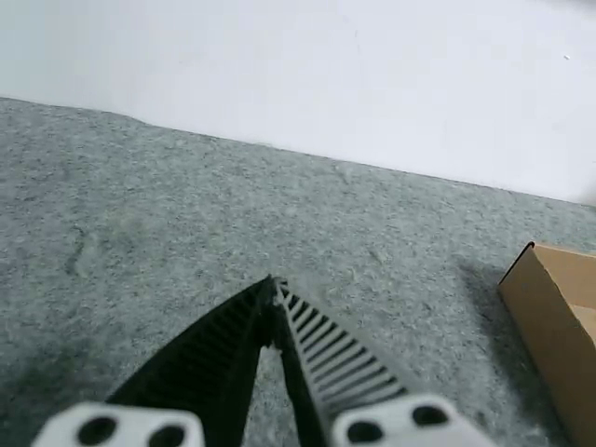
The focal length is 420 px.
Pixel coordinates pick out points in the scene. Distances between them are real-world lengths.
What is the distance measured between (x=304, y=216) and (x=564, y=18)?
308mm

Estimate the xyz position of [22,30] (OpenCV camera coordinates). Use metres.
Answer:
(-0.243, -0.171, 0.370)

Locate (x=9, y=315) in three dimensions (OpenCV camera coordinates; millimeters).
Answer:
(-151, 48, 220)

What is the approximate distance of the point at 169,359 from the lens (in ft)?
0.301

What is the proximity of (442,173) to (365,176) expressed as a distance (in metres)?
0.105

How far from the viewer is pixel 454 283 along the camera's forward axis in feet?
1.080

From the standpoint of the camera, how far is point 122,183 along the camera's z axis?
333 mm

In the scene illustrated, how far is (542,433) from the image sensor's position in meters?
0.237

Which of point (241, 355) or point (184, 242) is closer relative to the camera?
point (241, 355)

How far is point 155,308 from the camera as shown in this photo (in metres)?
0.245

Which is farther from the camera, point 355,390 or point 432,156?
point 432,156

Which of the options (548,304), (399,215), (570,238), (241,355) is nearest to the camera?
(241,355)

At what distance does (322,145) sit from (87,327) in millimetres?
301

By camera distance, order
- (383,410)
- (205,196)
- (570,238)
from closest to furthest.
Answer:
(383,410), (205,196), (570,238)

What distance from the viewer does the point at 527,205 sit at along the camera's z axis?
47.5 cm

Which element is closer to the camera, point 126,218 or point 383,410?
point 383,410

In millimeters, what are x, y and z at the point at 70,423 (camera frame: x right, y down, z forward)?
(-37, 33, 69)

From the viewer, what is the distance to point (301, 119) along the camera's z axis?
433 millimetres

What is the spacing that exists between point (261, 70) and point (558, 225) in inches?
13.86

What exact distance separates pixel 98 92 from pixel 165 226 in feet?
0.622

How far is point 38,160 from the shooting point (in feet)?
1.089

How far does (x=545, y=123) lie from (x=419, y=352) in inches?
12.87

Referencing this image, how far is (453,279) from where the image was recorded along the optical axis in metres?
0.333
